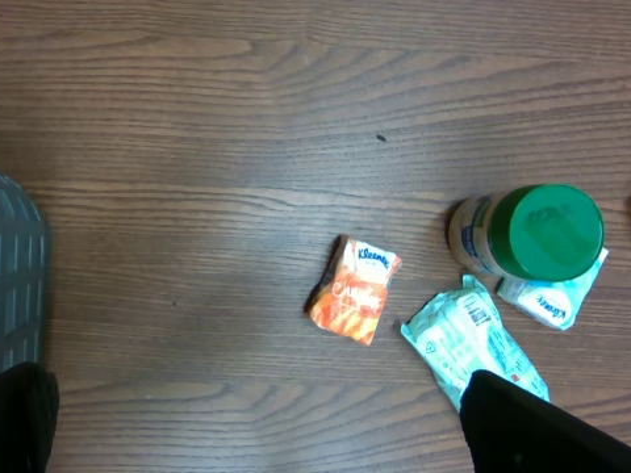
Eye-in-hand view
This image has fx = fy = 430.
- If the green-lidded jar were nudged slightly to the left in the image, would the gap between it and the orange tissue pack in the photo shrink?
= yes
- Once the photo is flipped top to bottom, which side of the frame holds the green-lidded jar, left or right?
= right
